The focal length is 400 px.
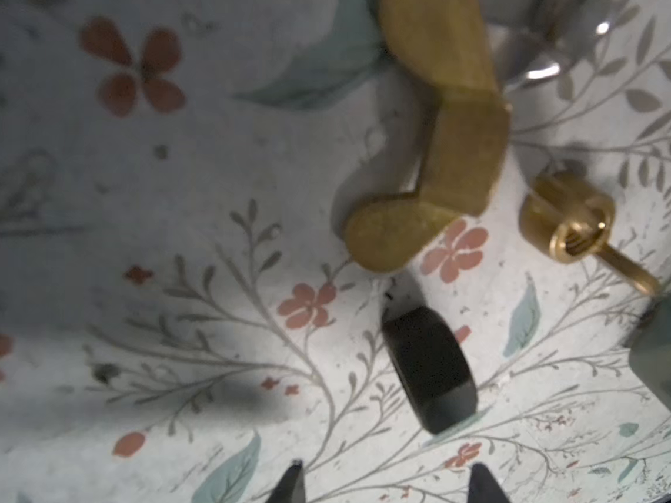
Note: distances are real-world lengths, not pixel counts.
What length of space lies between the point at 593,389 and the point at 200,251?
0.163m

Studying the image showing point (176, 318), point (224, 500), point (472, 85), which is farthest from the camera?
point (224, 500)

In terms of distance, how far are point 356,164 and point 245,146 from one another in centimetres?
1.9

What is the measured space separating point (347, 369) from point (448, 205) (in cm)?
5.4

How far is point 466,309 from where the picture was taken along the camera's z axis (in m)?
0.103

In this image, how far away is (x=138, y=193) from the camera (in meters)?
0.066

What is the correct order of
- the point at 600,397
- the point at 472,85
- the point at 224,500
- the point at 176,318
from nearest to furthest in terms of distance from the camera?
1. the point at 472,85
2. the point at 176,318
3. the point at 224,500
4. the point at 600,397

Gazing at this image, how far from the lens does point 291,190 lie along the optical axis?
0.073m

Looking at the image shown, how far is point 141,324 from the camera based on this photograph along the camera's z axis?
0.079 meters

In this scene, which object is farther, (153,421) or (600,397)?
(600,397)

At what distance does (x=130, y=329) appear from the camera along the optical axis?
0.079 metres

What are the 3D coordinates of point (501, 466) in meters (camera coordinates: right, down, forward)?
(0.074, 0.089, 0.165)

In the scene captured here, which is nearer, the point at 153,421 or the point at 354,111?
the point at 354,111

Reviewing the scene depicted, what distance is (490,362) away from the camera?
4.72 inches

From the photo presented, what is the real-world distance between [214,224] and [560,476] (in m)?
0.221

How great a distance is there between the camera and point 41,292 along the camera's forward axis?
0.071 metres

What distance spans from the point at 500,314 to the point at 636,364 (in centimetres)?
7.3

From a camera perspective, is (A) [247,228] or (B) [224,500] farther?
(B) [224,500]

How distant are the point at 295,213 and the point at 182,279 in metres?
0.023

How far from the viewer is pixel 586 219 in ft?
0.211

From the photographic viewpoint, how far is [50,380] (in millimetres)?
80

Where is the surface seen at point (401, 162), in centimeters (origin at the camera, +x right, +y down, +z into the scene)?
(1.3, -1.6, 7.5)

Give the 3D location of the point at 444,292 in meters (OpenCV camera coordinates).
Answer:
(0.028, 0.010, 0.097)
